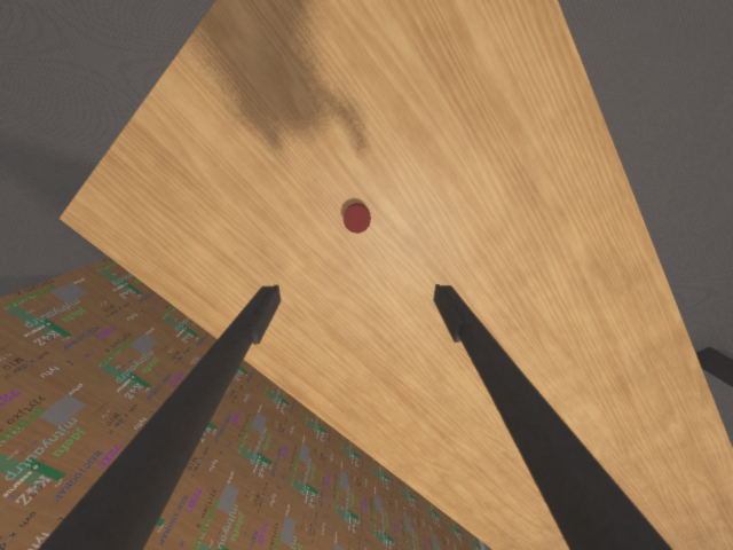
> Distance from the cap near (356, 218) to the point at (275, 400)? Use a full sentence.
The actual distance between the point at (275, 400) and the cap near (356, 218) is close to 599 mm.
> What is the distance between the camera and the cap near (356, 218)? Use a full sentence.
The cap near (356, 218) has a depth from the camera of 311 mm.
> Tell me if the point at (47, 448) is farther away than the point at (40, 59). Reply YES or NO.
NO
> I want to know how far the point at (40, 59) is from the point at (47, 448). Use a full sentence.
distance from the point at (40, 59) to the point at (47, 448) is roughly 1508 mm
> Okay, how far behind the point at (275, 400) does the point at (641, 185) sit? Use a full sentence.
The extra depth of the point at (641, 185) over the point at (275, 400) is 502 mm.
